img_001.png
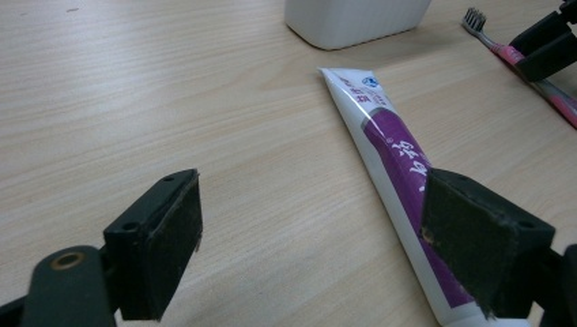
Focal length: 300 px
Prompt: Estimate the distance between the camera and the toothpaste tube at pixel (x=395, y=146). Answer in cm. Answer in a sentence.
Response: From where the picture was taken, the toothpaste tube at pixel (x=395, y=146) is about 15.5 centimetres away.

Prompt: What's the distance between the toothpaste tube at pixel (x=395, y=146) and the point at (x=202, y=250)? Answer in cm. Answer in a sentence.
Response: A straight line from the toothpaste tube at pixel (x=395, y=146) to the point at (x=202, y=250) would be 10.8 centimetres long.

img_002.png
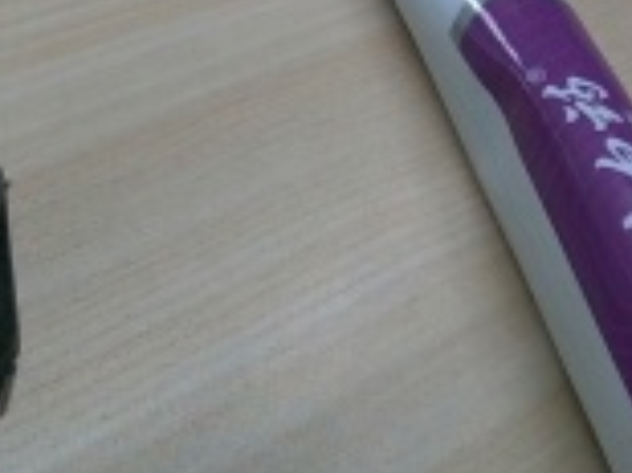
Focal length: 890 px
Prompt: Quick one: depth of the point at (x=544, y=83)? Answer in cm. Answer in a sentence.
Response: The point at (x=544, y=83) lies at roughly 15.6 centimetres from the camera.

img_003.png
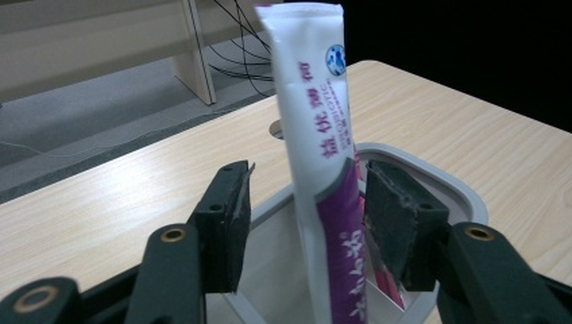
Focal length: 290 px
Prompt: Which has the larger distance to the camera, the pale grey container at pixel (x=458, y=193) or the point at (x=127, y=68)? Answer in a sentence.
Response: Of the pale grey container at pixel (x=458, y=193) and the point at (x=127, y=68), the one farther from the camera is the point at (x=127, y=68).

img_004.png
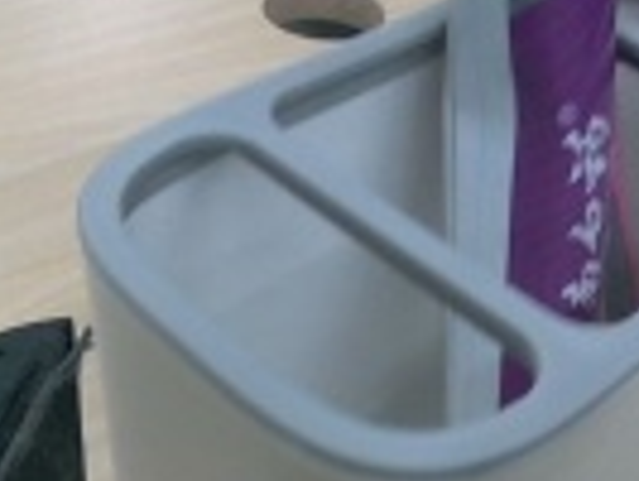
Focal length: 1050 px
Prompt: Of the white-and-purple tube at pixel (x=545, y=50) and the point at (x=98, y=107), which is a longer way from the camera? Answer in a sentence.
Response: Comparing the point at (x=98, y=107) and the white-and-purple tube at pixel (x=545, y=50), the more distant object is the point at (x=98, y=107).

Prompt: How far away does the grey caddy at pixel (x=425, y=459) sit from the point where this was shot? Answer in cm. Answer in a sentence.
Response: From the viewpoint of this photo, the grey caddy at pixel (x=425, y=459) is 11.6 centimetres away.

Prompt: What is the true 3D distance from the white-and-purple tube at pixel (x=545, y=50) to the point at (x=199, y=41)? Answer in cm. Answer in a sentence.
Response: The white-and-purple tube at pixel (x=545, y=50) and the point at (x=199, y=41) are 24.8 centimetres apart.

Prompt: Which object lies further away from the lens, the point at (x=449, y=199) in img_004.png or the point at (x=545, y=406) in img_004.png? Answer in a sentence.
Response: Comparing how far the point at (x=449, y=199) in img_004.png and the point at (x=545, y=406) in img_004.png are from the camera, the farther is the point at (x=449, y=199) in img_004.png.

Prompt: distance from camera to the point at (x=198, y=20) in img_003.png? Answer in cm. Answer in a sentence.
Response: The depth of the point at (x=198, y=20) in img_003.png is 137.9 centimetres.

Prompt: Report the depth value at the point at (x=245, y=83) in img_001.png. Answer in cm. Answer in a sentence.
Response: Looking through the camera, the point at (x=245, y=83) in img_001.png is about 21.0 centimetres away.

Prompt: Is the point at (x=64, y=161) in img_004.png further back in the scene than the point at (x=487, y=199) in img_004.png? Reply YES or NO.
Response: YES

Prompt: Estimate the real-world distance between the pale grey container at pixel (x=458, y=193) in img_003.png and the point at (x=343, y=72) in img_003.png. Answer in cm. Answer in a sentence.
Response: The distance separating the pale grey container at pixel (x=458, y=193) in img_003.png and the point at (x=343, y=72) in img_003.png is roughly 8.2 centimetres.

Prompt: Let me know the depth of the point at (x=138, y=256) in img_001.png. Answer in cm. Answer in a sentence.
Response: The picture puts the point at (x=138, y=256) in img_001.png at a depth of 6.1 centimetres.

